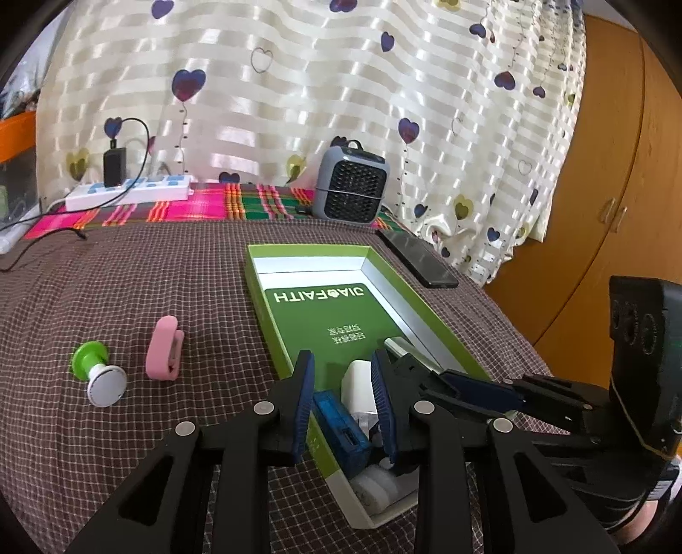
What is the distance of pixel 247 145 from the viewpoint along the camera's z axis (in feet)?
1.448

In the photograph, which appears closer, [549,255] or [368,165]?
[368,165]

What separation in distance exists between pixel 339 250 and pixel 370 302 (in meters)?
0.070

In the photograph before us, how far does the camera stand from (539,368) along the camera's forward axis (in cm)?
26.7

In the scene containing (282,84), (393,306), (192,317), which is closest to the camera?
(192,317)

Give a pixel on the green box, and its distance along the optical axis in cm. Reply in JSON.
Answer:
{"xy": [431, 318], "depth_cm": 23.7}

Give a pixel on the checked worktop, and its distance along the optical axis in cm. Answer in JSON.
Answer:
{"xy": [128, 298], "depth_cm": 18.3}

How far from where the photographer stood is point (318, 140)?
47.9 cm

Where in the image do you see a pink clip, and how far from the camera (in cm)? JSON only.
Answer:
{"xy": [164, 347], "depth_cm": 14.2}

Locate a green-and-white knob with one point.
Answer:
(98, 373)

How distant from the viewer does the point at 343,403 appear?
0.152 meters

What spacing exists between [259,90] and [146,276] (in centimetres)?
39.0

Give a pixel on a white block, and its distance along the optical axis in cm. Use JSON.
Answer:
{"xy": [357, 386], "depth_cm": 15.4}

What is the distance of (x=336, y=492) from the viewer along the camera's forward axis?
0.114 meters

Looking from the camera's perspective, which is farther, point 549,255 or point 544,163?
point 549,255

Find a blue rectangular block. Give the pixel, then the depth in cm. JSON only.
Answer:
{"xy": [341, 431], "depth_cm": 12.7}

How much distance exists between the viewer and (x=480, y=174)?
621 millimetres

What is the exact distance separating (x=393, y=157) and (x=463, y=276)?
1.137 ft

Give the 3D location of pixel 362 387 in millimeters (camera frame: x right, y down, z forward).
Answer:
(14, 61, 154)

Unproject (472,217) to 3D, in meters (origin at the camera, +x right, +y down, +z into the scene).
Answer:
(0.392, -0.212, 0.687)

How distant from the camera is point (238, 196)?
1.426 ft

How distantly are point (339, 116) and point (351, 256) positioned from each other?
34.6cm

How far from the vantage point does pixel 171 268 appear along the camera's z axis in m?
0.232
